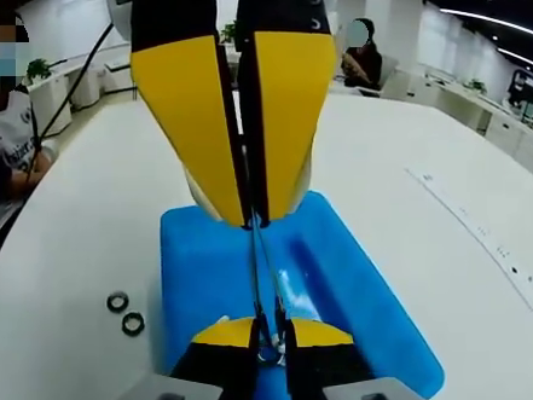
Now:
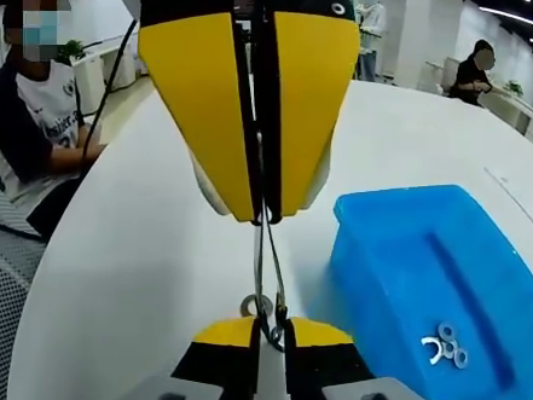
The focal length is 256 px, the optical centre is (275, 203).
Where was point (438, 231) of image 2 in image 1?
[301, 239]
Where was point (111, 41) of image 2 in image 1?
[76, 59]
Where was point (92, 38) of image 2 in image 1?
[58, 56]
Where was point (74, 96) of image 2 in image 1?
[30, 123]
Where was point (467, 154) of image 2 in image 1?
[386, 155]
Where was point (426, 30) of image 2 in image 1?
[385, 35]
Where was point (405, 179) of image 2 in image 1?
hidden
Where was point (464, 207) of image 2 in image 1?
[318, 214]
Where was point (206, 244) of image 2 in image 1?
[94, 255]
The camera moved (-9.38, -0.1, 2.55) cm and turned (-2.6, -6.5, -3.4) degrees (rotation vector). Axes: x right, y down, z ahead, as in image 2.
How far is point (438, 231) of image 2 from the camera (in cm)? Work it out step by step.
In image 1: (301, 239)
Lens distortion: too large to triangulate
Depth by eye ~ 18.6 cm
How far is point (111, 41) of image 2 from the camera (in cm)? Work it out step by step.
In image 1: (76, 59)
Lens distortion: too large to triangulate
Depth by eye ~ 302.6 cm
